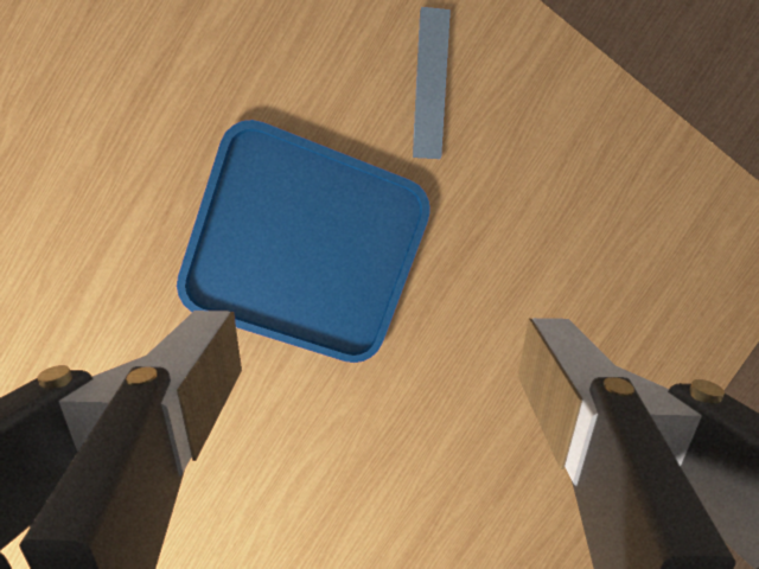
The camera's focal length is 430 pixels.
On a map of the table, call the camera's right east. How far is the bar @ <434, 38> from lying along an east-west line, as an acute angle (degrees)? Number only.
88
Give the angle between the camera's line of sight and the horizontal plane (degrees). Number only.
79
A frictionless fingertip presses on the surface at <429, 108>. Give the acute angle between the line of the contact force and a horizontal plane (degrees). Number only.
90
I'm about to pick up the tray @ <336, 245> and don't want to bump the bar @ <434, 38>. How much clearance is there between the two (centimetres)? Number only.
2.4
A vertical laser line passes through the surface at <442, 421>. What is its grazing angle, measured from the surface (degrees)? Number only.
90
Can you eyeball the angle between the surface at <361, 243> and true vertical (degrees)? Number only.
90
